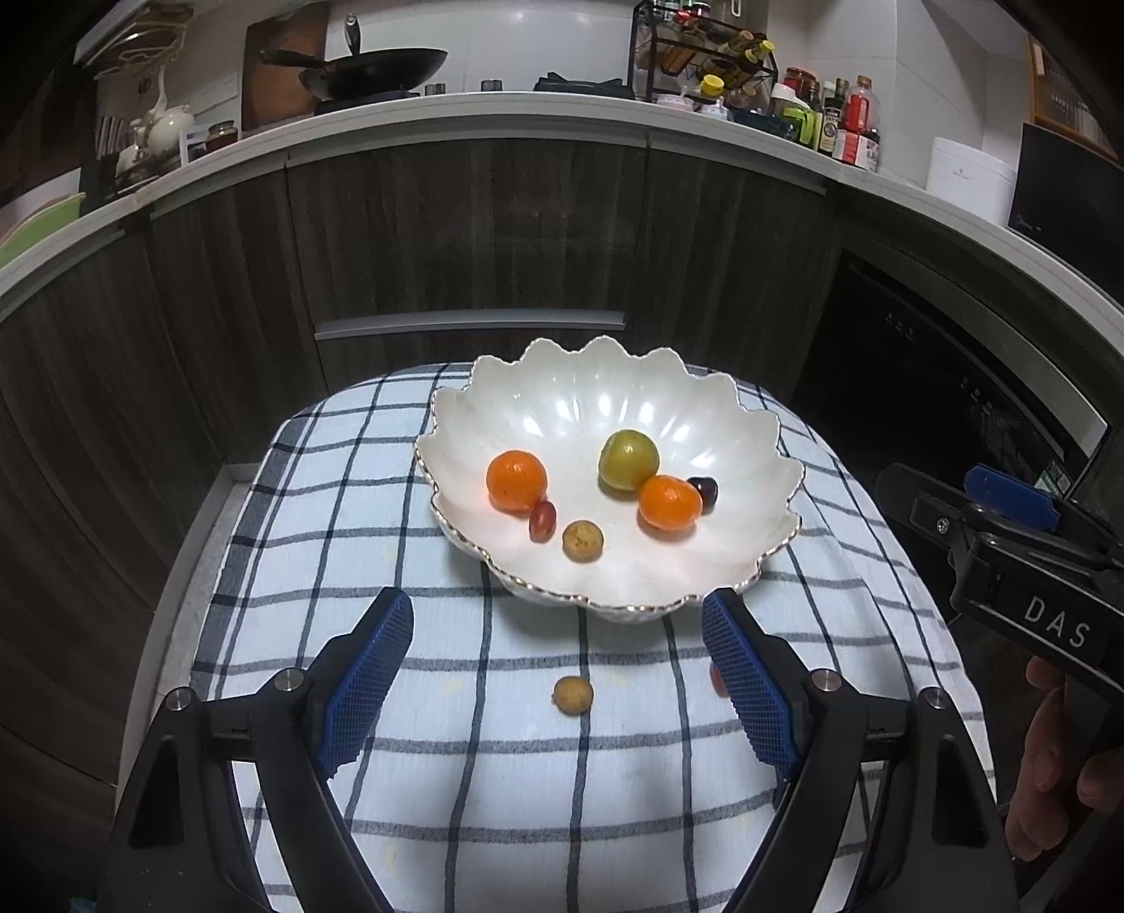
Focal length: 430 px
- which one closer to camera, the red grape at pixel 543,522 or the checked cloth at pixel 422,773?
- The checked cloth.
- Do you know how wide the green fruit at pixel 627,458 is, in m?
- 0.045 m.
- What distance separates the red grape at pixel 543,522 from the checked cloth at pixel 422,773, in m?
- 0.183 m.
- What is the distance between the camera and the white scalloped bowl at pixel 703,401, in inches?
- 14.8 in.
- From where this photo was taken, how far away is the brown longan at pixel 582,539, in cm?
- 28.3 cm.
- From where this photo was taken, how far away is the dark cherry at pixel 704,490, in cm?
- 32.0 cm.
